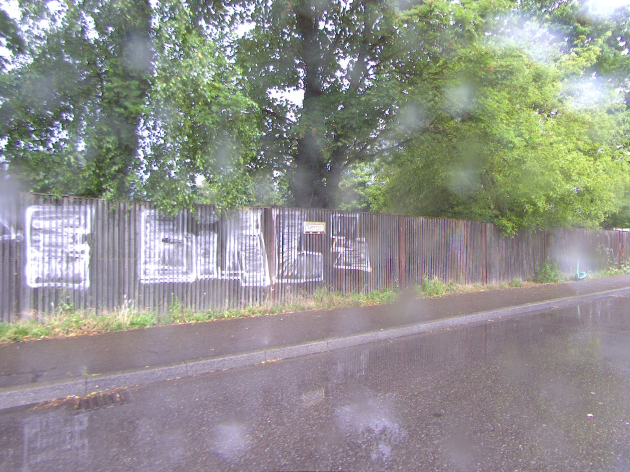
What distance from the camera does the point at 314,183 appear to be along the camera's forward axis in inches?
380

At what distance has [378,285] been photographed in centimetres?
974

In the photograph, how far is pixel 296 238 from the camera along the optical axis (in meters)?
8.26

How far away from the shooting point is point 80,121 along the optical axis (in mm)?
6027

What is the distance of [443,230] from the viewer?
11475 millimetres

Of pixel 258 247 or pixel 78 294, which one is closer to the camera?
pixel 78 294

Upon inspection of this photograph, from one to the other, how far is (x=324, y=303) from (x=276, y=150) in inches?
215

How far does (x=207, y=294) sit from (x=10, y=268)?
2.98 meters

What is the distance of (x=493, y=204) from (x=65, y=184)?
1284 centimetres

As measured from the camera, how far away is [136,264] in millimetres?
6585

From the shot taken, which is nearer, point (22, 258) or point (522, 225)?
point (22, 258)

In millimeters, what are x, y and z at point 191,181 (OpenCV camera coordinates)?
(-2207, -935, 6885)

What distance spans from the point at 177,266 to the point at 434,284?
6.54 meters

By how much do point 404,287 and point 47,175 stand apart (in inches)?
310

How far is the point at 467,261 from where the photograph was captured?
40.2 feet

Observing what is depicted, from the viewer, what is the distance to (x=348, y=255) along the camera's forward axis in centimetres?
917

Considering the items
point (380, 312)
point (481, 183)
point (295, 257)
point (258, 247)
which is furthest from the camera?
point (481, 183)

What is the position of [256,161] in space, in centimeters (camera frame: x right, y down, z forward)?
(-161, -196, 1053)

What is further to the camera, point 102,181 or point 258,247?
point 258,247

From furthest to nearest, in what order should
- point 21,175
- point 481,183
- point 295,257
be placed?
1. point 481,183
2. point 295,257
3. point 21,175

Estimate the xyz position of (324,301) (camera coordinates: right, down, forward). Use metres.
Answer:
(0.21, 1.34, 8.22)

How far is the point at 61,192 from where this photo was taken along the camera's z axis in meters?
6.10

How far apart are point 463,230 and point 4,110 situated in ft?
37.3
